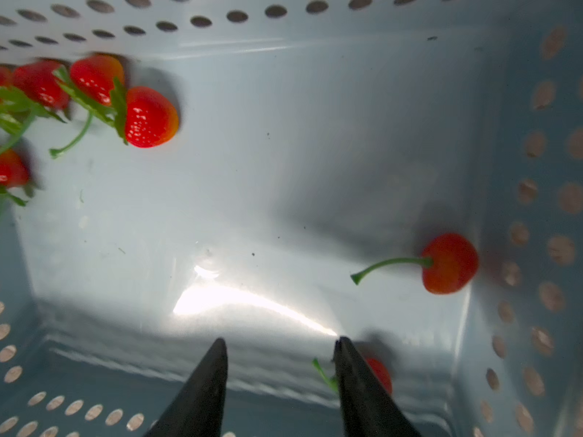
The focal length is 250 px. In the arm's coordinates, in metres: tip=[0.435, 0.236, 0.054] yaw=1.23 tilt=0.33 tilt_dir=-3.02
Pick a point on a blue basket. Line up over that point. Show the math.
Blue basket: at (380, 125)
Where the gripper would land: (298, 300)
Error right in the image ≈ 0.037 m
Error up in the image ≈ 0.085 m
Image right, in the arm's axes = (cos(yaw), sin(yaw)) = (cos(1.23), sin(1.23)) = (0.334, 0.942)
Image up, in the arm's axes = (-sin(yaw), cos(yaw)) = (-0.942, 0.334)
Move = error right × image right + error up × image up = 0.037 × (0.334, 0.942) + 0.085 × (-0.942, 0.334) = (-0.068, 0.063) m
Goal = tip + move = (0.435, 0.236) + (-0.068, 0.063) = (0.367, 0.299) m
Length of the move = √((-0.068)² + 0.063²) = 0.093 m
Lined up already (within 0.02 m)? 0.093 ≥ 0.02, so no
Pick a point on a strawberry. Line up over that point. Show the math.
Strawberry: at (32, 76)
Where the gripper would land: (298, 300)
Error right in the image ≈ -0.132 m
Error up in the image ≈ 0.108 m
Image right, in the arm's axes = (cos(yaw), sin(yaw)) = (cos(1.23), sin(1.23)) = (0.334, 0.942)
Image up, in the arm's axes = (-sin(yaw), cos(yaw)) = (-0.942, 0.334)
Move = error right × image right + error up × image up = -0.132 × (0.334, 0.942) + 0.108 × (-0.942, 0.334) = (-0.146, -0.088) m
Goal = tip + move = (0.435, 0.236) + (-0.146, -0.088) = (0.289, 0.148) m
Length of the move = √((-0.146)² + (-0.088)²) = 0.170 m
Lined up already (within 0.02 m)? 0.170 ≥ 0.02, so no
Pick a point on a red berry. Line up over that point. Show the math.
Red berry: at (152, 113)
Where the gripper would land: (298, 300)
Error right in the image ≈ -0.068 m
Error up in the image ≈ 0.090 m
Image right, in the arm's axes = (cos(yaw), sin(yaw)) = (cos(1.23), sin(1.23)) = (0.334, 0.942)
Image up, in the arm's axes = (-sin(yaw), cos(yaw)) = (-0.942, 0.334)
Move = error right × image right + error up × image up = -0.068 × (0.334, 0.942) + 0.090 × (-0.942, 0.334) = (-0.107, -0.034) m
Goal = tip + move = (0.435, 0.236) + (-0.107, -0.034) = (0.328, 0.202) m
Length of the move = √((-0.107)² + (-0.034)²) = 0.112 m
Lined up already (within 0.02 m)? 0.112 ≥ 0.02, so no
